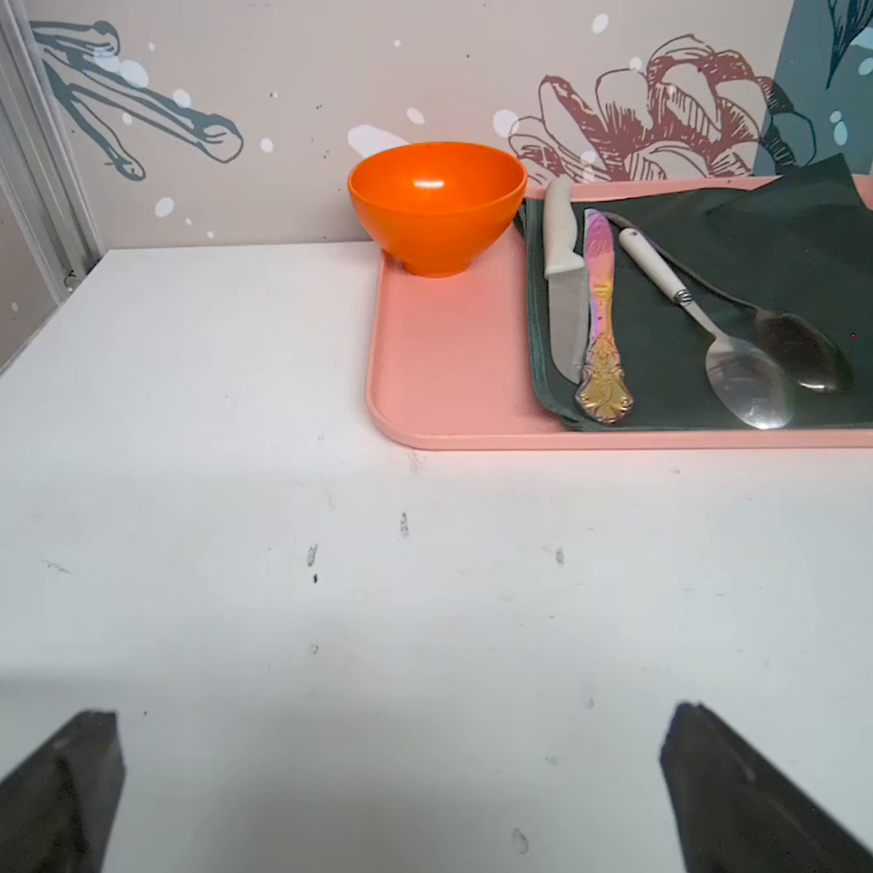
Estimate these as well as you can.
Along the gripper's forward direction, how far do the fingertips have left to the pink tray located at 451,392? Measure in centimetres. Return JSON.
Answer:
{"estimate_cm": 21}
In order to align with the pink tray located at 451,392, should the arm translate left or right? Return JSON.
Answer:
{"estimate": "right"}
